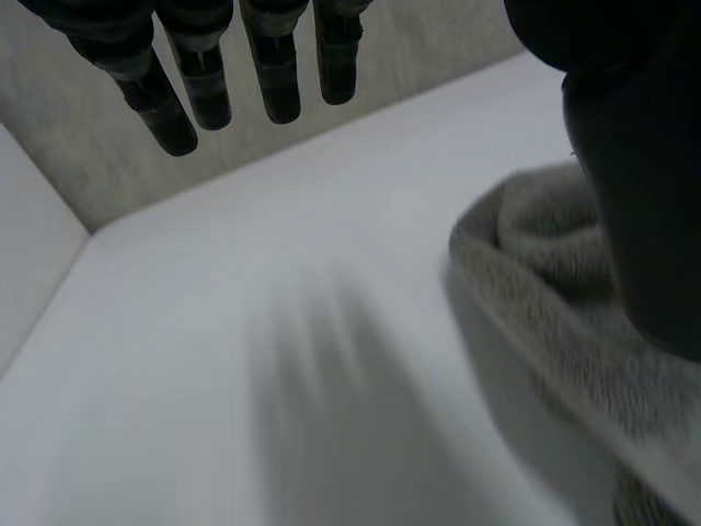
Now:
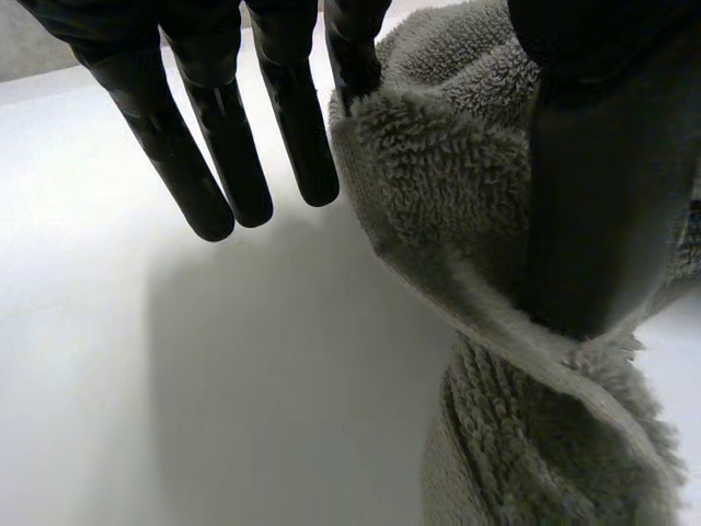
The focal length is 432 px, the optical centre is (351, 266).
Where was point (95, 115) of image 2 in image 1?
[241, 241]
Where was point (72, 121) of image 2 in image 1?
[225, 248]
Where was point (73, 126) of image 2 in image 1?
[228, 254]
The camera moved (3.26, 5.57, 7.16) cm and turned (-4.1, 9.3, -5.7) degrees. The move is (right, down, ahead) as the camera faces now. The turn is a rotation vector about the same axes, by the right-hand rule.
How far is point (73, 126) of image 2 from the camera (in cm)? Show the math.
Match in image 1: (228, 254)
Lens distortion: small
Corrected for the turn = (228, 254) rotated by (4.1, -9.3, 5.7) degrees = (150, 205)
Disparity in y = 205 - 126 = 79 px
Pixels from centre = 205 - 266 = -61 px
Depth = (focal length * move down - pixels from centre * move ahead) / disparity = (432 * 5.57 - (-61) * 7.16) / 79 = (2406.24 - (-436.76)) / 79 = 2843 / 79 = 36.0 cm
